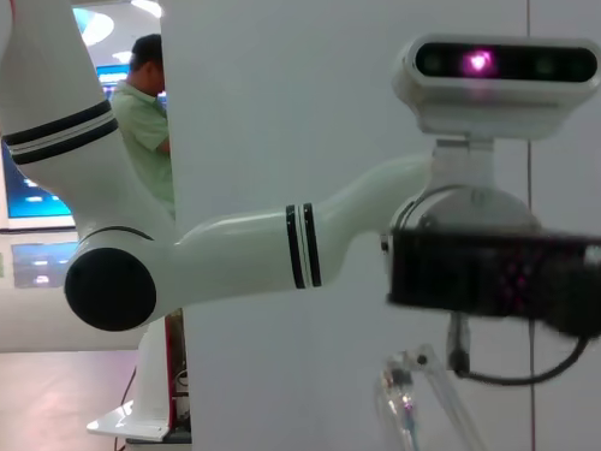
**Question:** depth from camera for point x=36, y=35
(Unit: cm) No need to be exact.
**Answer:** I'd estimate 41 centimetres.

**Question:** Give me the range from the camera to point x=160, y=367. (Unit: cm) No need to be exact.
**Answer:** 190 centimetres or so.

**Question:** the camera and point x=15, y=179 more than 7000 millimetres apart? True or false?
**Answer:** false

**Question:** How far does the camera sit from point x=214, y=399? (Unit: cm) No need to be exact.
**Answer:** 84 centimetres.

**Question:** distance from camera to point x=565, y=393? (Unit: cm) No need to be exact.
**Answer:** Maybe 80 centimetres.

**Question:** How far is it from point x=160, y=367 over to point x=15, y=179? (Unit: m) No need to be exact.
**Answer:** I get 2.82 metres.

